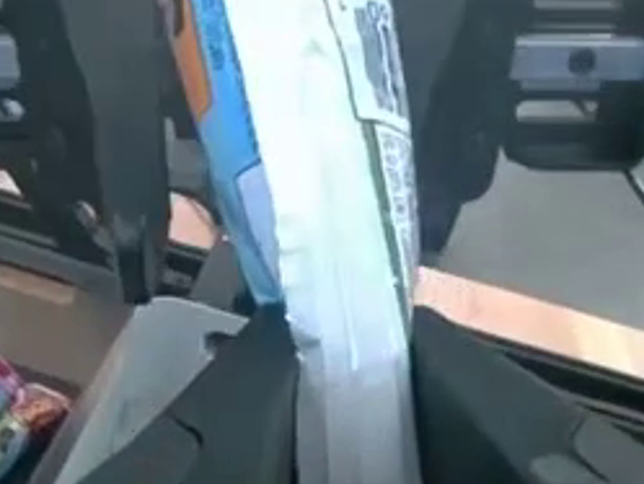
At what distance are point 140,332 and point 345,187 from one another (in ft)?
1.305

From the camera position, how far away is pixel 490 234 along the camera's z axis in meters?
3.110

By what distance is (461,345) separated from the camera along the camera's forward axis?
0.302ft

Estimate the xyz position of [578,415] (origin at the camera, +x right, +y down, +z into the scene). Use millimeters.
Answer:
(22, 15, 75)

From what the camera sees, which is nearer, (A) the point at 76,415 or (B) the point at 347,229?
(B) the point at 347,229

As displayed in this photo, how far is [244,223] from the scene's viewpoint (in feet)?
0.315

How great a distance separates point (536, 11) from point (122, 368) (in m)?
0.335

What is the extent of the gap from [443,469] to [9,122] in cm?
14.8

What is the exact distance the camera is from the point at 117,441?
47.0 cm

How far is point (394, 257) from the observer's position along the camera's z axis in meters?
0.093

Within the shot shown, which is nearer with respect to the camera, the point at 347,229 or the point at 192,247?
the point at 347,229

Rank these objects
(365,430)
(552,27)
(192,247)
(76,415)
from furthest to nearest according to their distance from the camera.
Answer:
(192,247) → (76,415) → (552,27) → (365,430)

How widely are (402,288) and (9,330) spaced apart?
45.7 centimetres

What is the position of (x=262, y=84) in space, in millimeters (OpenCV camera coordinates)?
(-7, -18, 94)

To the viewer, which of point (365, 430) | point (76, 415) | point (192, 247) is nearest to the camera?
point (365, 430)

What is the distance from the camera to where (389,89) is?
3.85 inches

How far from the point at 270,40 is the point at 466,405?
0.046m

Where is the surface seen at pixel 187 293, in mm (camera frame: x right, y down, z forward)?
(-99, 38, 610)

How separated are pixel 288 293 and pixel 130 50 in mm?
83

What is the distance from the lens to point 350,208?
0.092 metres

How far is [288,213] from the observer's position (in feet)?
0.300

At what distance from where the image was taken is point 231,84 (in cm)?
9.8

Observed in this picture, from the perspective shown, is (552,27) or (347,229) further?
(552,27)
